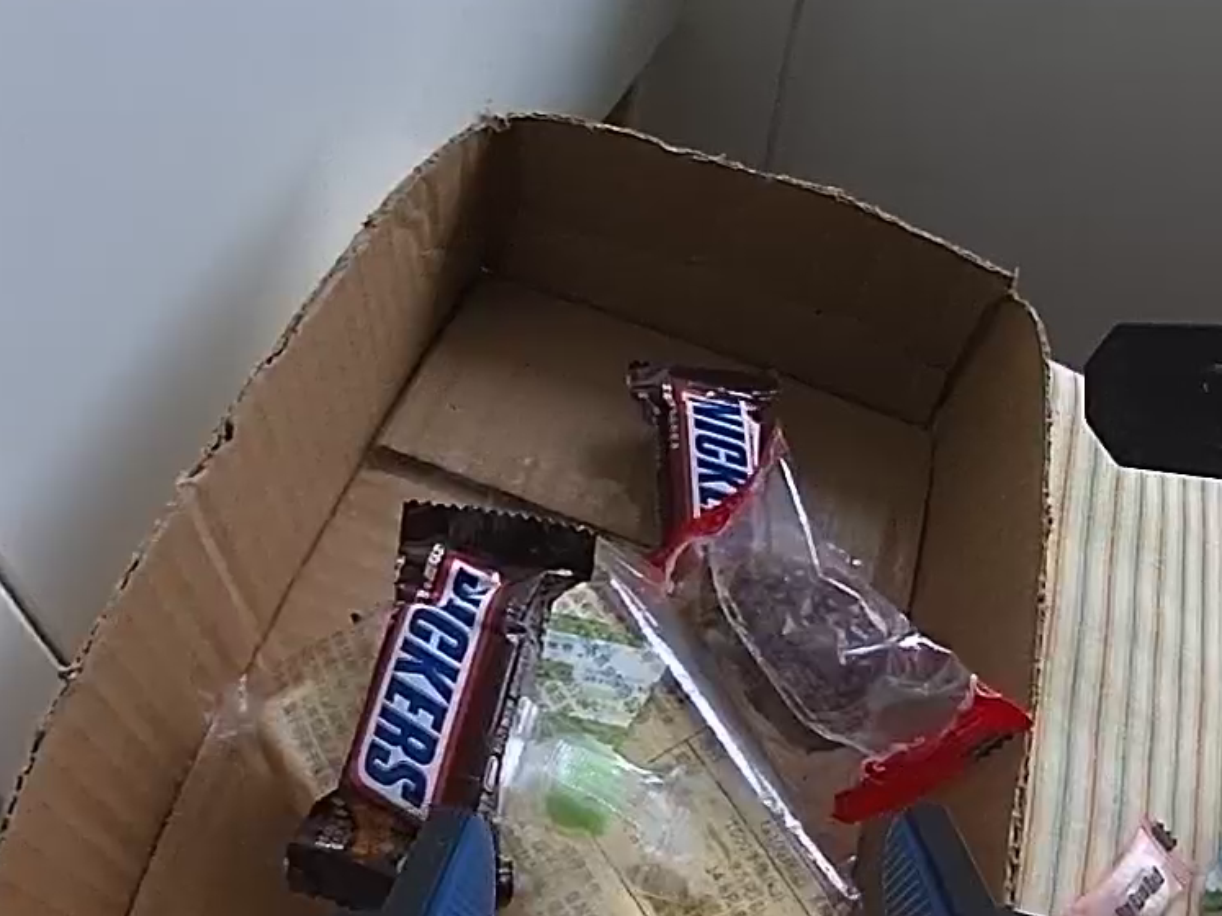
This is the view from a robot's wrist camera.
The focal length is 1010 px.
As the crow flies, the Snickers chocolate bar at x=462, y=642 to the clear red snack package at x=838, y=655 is 7.5 centimeters.
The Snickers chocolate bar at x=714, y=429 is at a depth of 25.5 centimeters.
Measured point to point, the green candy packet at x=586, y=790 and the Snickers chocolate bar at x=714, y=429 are 11.3 centimeters apart.
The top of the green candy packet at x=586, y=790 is 5.6 centimeters above the work surface.
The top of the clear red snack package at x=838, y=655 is 5.9 centimeters above the work surface.
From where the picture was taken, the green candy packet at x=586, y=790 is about 17.3 centimeters away.
